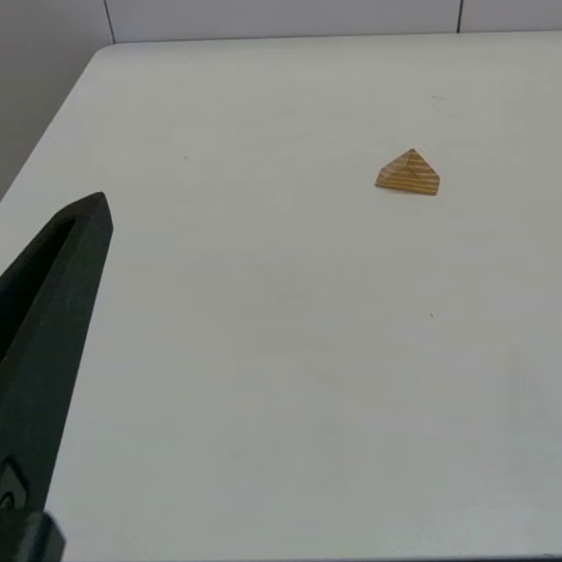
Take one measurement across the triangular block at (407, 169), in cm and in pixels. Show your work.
Physical span ≈ 4.1 cm
Opposite edges: (385, 166), (437, 174)
Span in pixels = √((437 − 385)² + (174 − 166)²) = 53 px
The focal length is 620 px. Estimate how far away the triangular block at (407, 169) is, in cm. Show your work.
Depth = focal length × physical span ÷ span in pixels = 620 × 4.1 ÷ 53 = 48.0 cm
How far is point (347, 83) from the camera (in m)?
0.619
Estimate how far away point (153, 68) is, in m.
0.660
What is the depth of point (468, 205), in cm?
46.6
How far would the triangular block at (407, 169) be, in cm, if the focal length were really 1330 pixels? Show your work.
Depth = focal length × physical span ÷ span in pixels = 1330 × 4.1 ÷ 53 = 102.9 cm
